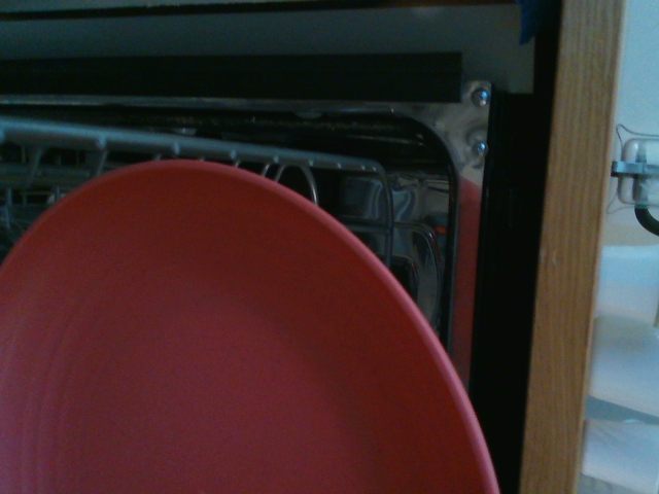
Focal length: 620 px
Camera-to-spot at pixel <625, 197> range? I need it in mm.
=> Roughly 653 mm.
Camera-to-bench at <571, 248> range? I need it in mm.
=> Roughly 293 mm.
Camera-to-spot at pixel <566, 357> range? I need it in mm.
=> Roughly 315 mm.
Camera-to-spot at pixel <528, 226> range? I need it in mm.
=> Roughly 334 mm.
